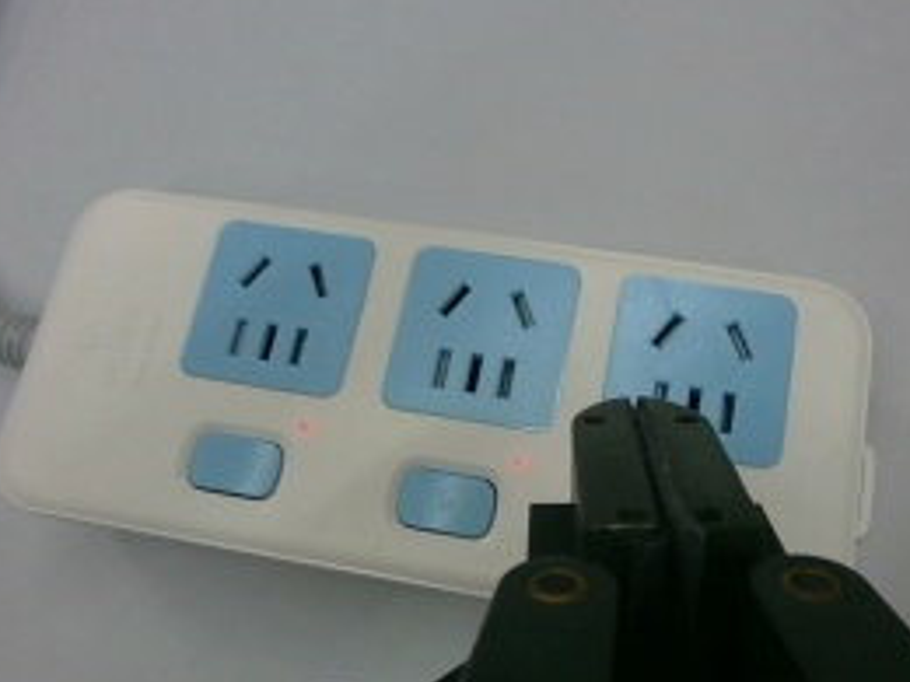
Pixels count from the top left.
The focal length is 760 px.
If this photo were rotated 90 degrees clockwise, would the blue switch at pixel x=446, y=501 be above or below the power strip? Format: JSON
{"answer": "below"}
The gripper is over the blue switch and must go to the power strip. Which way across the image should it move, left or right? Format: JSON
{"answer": "left"}
